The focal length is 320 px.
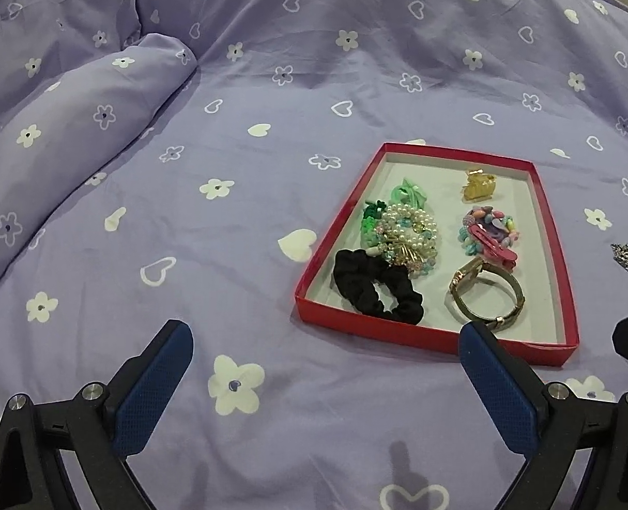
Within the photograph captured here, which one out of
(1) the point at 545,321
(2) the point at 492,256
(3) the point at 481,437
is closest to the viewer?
(3) the point at 481,437

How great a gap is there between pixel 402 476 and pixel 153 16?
913 millimetres

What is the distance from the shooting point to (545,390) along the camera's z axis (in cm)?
6.4

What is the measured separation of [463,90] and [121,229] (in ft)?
1.95

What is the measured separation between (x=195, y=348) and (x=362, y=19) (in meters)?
0.58

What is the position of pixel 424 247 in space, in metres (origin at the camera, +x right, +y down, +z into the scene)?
(0.099, -0.006, 0.277)

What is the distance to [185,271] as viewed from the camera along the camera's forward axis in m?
0.28

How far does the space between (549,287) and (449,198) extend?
16.4 centimetres

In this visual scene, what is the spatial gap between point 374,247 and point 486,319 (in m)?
0.11

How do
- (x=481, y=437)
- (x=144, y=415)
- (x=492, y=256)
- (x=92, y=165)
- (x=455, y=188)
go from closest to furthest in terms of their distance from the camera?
(x=144, y=415) < (x=481, y=437) < (x=492, y=256) < (x=455, y=188) < (x=92, y=165)

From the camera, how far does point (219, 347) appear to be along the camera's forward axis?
0.722 ft

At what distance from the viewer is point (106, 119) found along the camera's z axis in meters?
0.42

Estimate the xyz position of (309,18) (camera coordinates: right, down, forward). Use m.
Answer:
(-0.013, -0.439, 0.478)

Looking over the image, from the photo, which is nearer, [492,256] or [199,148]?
[492,256]

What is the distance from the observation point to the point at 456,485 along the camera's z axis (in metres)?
0.13

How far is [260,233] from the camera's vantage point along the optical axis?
318 mm

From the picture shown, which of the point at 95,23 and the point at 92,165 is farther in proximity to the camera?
the point at 95,23

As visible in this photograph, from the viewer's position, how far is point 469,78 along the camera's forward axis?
18.72 inches

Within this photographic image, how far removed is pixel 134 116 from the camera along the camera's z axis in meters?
0.47

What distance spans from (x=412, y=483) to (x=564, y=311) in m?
0.17

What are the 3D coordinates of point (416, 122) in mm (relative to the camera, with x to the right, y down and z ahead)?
(163, -210, 460)

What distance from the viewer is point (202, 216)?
343 millimetres

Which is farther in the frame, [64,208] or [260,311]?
[64,208]
